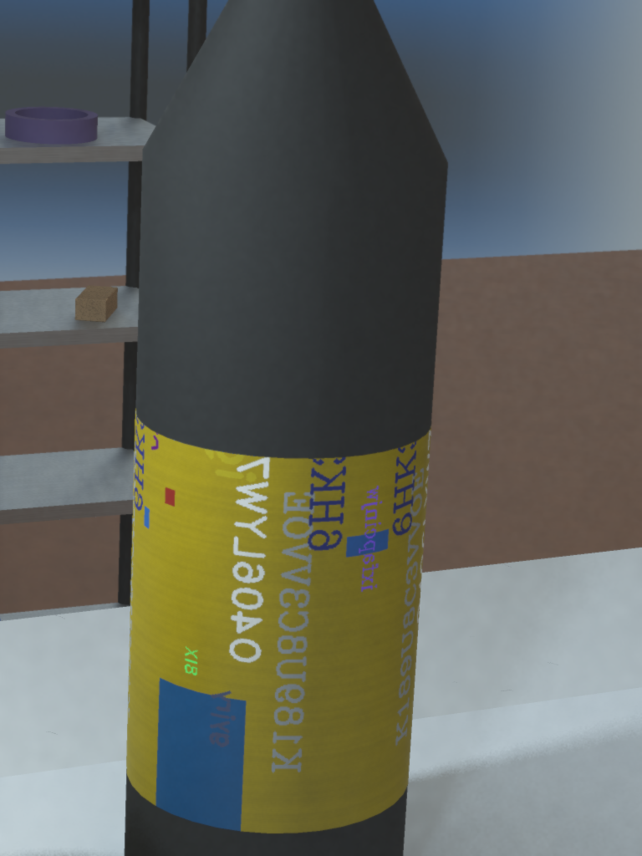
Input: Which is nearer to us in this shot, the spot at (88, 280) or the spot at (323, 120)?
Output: spot at (323, 120)
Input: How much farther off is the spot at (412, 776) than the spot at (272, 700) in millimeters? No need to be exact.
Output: 147
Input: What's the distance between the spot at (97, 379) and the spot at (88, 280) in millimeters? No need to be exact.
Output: 877
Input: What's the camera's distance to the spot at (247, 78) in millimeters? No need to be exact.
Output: 607
